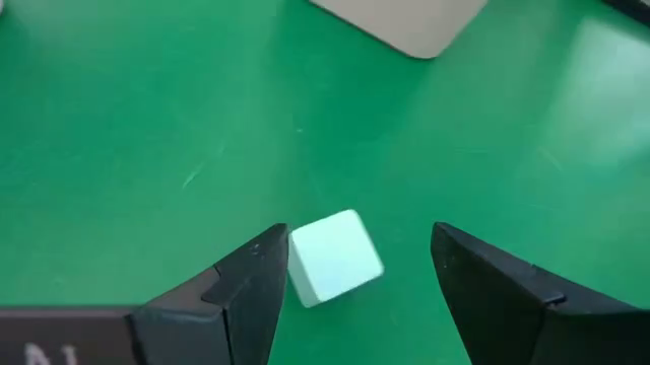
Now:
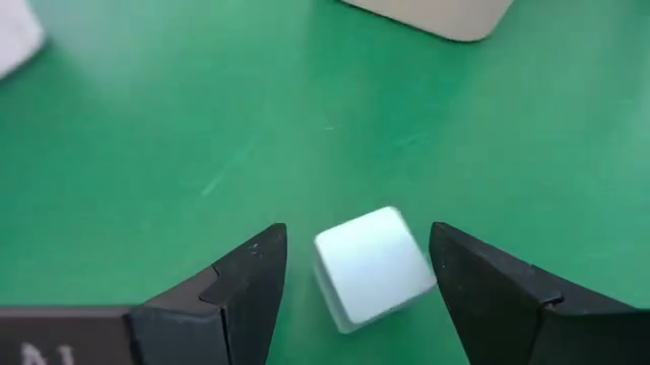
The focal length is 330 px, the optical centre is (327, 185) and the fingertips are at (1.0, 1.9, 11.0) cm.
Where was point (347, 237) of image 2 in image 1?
[318, 235]
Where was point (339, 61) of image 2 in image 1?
[307, 64]
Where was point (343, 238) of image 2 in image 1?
[314, 236]
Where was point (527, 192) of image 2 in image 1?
[457, 196]
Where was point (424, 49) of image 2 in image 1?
[384, 61]
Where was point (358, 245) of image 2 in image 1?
[326, 243]
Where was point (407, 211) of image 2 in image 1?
[362, 210]
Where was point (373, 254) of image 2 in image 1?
[338, 250]
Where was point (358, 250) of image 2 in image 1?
[327, 246]
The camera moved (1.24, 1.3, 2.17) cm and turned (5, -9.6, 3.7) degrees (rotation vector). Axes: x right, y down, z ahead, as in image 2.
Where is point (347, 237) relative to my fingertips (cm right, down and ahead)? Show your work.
Match in image 1: (318, 235)
Lens distortion: small
Corrected for the turn = (318, 235) rotated by (-5, 9.6, -3.7) degrees = (378, 264)
Disparity in x = 378 - 347 = 31 px
Pixels from centre = 378 - 327 = 51 px
Depth = (focal length × move right - pixels from centre × move ahead) / disparity = (330 × 1.24 - 51 × 2.17) / 31 = (409.2 - 110.67) / 31 = 298.53 / 31 = 9.6 cm
Right of the camera = (x - centre x) × depth / focal length = (347 - 327) × 9.6 / 330 = 0.6 cm
Down from the camera = (y - centre y) × depth / focal length = (237 - 185) × 9.6 / 330 = 1.5 cm
From the fingertips = (right, down, depth) - fingertips = (0.6, 1.5, 9.6) - (1.0, 1.9, 11.0) = (-0.4, -0.4, -1.4) cm
Would the fingertips close on that exact spot? yes
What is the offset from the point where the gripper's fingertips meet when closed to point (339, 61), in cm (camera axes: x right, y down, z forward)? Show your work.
Match in image 1: (307, 64)
Lens distortion: small
Corrected for the turn = (307, 64) rotated by (-5, 9.6, -3.7) degrees = (356, 95)
Disparity in y = 95 - 61 = 34 px
Pixels from centre = 95 - 185 = -90 px
Depth = (focal length × move down - pixels from centre × move ahead) / disparity = (330 × 1.3 - (-90) × 2.17) / 34 = (429 - (-195.3)) / 34 = 624.3 / 34 = 18.4 cm
Right of the camera = (x - centre x) × depth / focal length = (339 - 327) × 18.4 / 330 = 0.7 cm
Down from the camera = (y - centre y) × depth / focal length = (61 - 185) × 18.4 / 330 = -6.9 cm
From the fingertips = (right, down, depth) - fingertips = (0.7, -6.9, 18.4) - (1.0, 1.9, 11.0) = (-0.3, -8.8, 7.4) cm
Would the fingertips close on that exact spot? no
